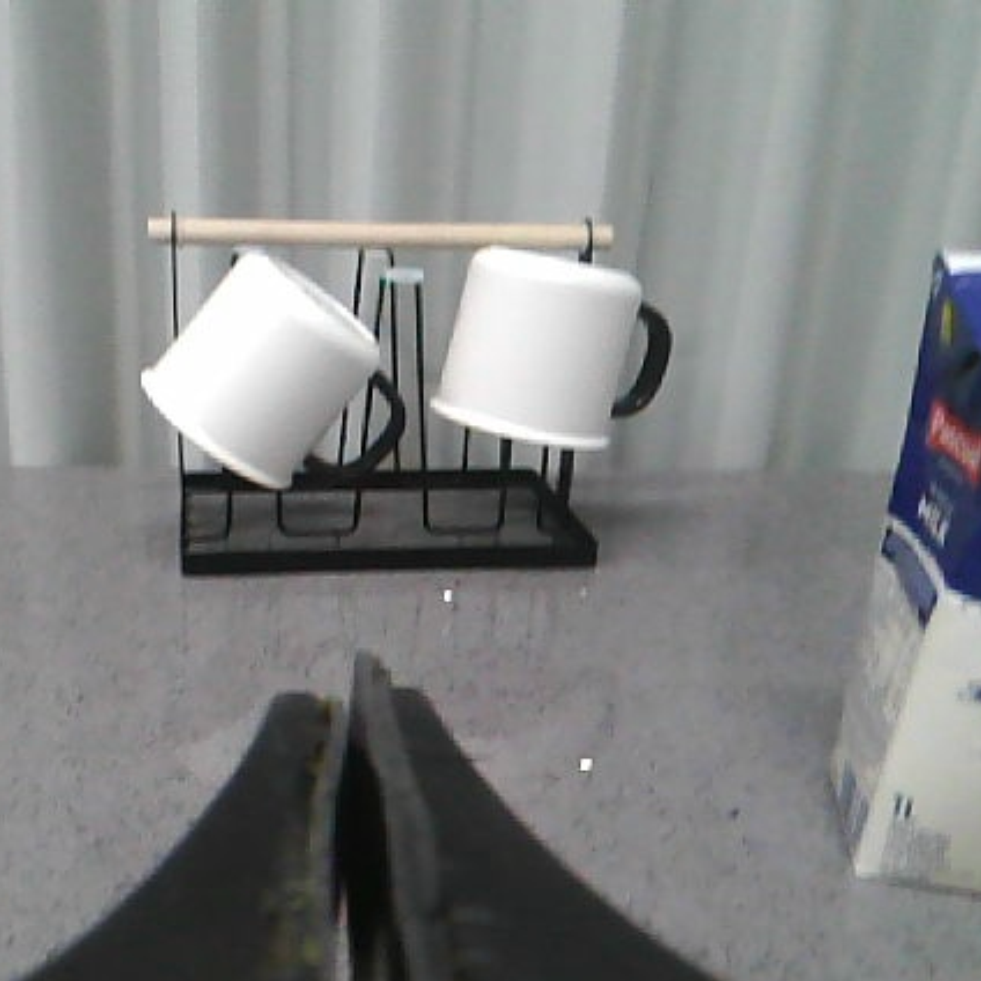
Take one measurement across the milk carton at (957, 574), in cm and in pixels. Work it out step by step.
True size ≈ 20.5 cm
Endpoints: (957, 253), (957, 887)
Apparent size = 887 − 253 = 634 px
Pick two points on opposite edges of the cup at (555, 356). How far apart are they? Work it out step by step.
True size ≈ 8.6 cm
Endpoints: (533, 442), (580, 265)
Apparent size = √((580 − 533)² + (442 − 265)²) = 183 px
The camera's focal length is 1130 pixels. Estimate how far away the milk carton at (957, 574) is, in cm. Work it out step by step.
Distance = focal length × true size ÷ apparent size = 1130 × 20.5 ÷ 634 = 36.5 cm
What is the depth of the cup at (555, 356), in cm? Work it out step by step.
Distance = focal length × true size ÷ apparent size = 1130 × 8.6 ÷ 183 = 53.1 cm
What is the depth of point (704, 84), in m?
0.726
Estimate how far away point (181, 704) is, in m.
0.477
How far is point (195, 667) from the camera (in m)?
0.506
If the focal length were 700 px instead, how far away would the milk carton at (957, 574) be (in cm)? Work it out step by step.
Distance = focal length × true size ÷ apparent size = 700 × 20.5 ÷ 634 = 22.6 cm
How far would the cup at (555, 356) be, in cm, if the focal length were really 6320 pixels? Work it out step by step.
Distance = focal length × true size ÷ apparent size = 6320 × 8.6 ÷ 183 = 297.0 cm
